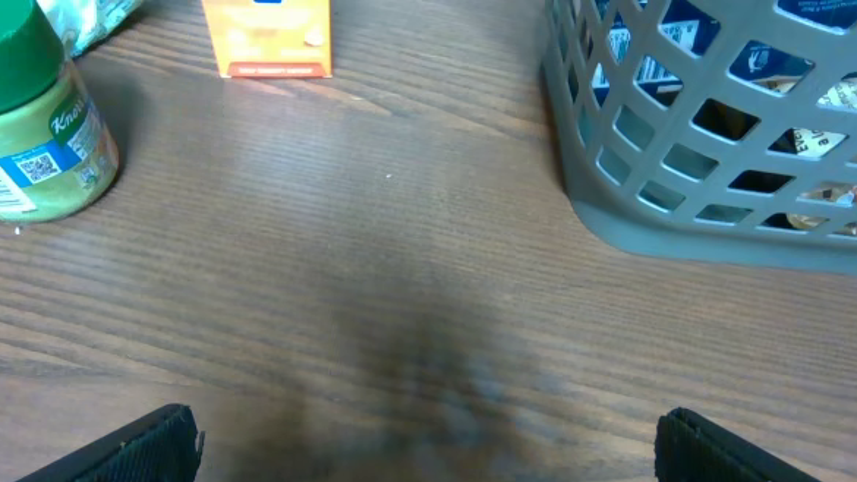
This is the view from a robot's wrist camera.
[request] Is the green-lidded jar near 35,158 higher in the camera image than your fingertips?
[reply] yes
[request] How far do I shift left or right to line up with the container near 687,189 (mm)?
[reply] right: 122
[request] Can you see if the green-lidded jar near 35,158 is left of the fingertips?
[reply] yes
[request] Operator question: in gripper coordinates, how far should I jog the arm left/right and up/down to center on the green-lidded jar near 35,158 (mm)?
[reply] left: 158 and up: 27
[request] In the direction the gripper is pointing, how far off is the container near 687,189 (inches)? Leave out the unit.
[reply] 5.6
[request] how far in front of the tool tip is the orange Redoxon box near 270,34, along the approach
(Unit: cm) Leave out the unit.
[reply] 23.0
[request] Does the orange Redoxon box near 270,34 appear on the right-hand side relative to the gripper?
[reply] no
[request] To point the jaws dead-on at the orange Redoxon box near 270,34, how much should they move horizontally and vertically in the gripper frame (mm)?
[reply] left: 89 and up: 71
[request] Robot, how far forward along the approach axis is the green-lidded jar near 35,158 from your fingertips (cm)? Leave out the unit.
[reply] 12.0
